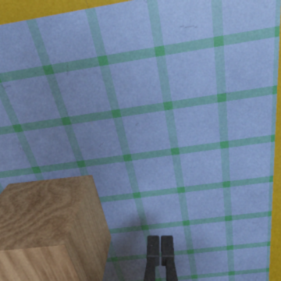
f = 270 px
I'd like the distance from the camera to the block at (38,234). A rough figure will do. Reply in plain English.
From where the picture was taken, the block at (38,234) is about 0.14 m away.
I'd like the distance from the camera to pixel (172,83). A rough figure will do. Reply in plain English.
From where the picture was taken, pixel (172,83) is about 0.15 m away.
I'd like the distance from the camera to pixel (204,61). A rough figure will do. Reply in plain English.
From where the picture was taken, pixel (204,61) is about 0.15 m away.
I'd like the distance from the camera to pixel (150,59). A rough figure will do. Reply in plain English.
From where the picture was taken, pixel (150,59) is about 0.15 m away.
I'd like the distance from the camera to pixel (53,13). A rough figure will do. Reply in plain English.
From where the picture was taken, pixel (53,13) is about 0.14 m away.
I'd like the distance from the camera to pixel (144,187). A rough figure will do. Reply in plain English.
From where the picture was taken, pixel (144,187) is about 0.19 m away.
